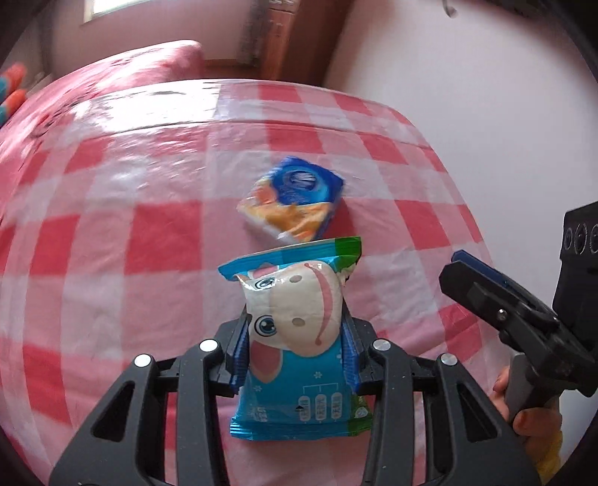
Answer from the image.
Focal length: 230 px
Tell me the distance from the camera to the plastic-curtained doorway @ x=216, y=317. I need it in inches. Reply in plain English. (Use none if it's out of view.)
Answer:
none
Where in the image do you see a blue snack packet, and how far from the camera (in inches)? (Use none if it's out of view.)
Answer:
x=295, y=337, 3.7 inches
Camera distance of the spot at x=387, y=181 (inches)? Reply in plain English.
Answer:
Around 8.7 inches.
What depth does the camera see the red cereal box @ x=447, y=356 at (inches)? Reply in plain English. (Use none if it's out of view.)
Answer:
none
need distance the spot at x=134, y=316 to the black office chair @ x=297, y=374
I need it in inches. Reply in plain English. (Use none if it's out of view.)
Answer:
none
How far away from the viewer does the spot at x=128, y=242 sit (inches)? Reply in plain English.
Answer:
Approximately 5.0 inches.
